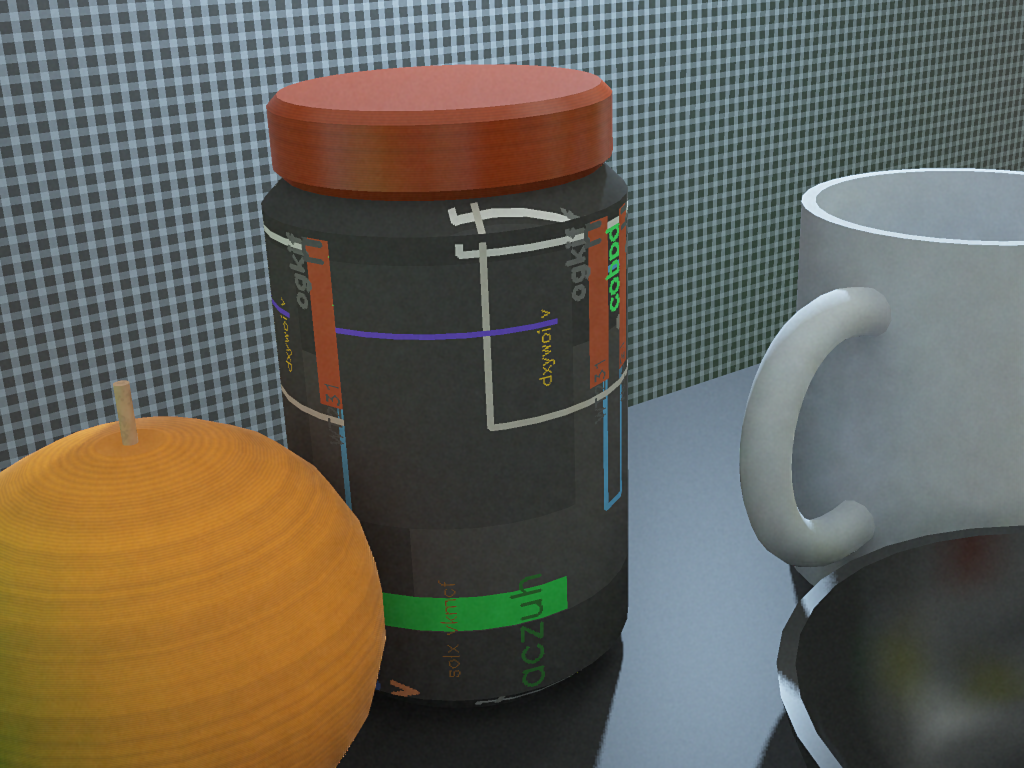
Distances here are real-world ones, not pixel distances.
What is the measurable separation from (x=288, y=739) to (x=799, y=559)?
0.114m

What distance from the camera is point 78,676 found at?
0.577ft

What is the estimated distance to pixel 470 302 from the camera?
212 mm

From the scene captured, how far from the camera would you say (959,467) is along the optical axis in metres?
0.255

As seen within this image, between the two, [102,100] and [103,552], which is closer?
[103,552]

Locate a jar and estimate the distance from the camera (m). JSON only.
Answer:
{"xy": [462, 358], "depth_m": 0.216}

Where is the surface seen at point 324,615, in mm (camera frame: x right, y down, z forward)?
(-29, 36, 193)

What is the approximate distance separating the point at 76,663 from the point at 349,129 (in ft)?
0.307

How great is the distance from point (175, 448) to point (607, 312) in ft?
0.265

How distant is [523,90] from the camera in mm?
223

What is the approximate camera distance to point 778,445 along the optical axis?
23.7 centimetres

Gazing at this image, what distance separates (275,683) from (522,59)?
22.11 inches

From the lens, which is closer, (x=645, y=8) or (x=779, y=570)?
(x=779, y=570)

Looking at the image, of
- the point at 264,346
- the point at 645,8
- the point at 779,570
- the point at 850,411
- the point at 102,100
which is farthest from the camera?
the point at 645,8

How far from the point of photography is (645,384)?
0.827m

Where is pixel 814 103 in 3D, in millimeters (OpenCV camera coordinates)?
(205, -190, 851)

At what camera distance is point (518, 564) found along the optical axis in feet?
0.763

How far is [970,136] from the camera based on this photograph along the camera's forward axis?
38.08 inches
